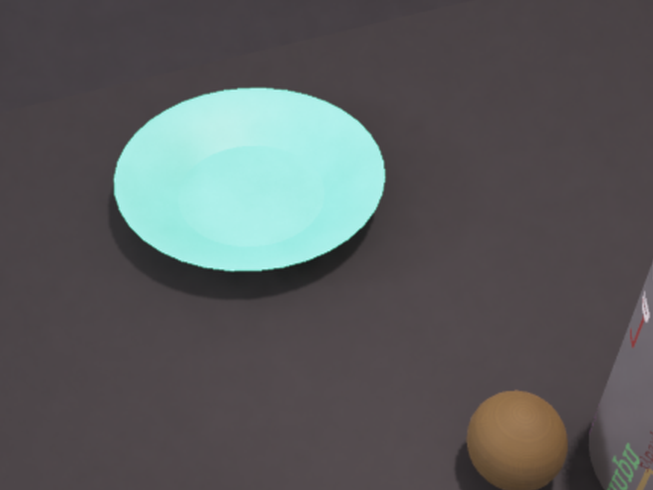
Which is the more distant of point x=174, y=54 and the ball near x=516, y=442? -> point x=174, y=54
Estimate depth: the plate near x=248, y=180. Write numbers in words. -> fifty-one centimetres
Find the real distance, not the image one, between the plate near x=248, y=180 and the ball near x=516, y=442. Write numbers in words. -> twenty-two centimetres
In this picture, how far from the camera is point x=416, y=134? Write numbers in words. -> fifty-five centimetres
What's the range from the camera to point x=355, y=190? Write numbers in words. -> forty-nine centimetres
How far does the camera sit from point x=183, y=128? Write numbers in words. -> fifty-three centimetres
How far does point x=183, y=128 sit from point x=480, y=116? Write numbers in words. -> eighteen centimetres
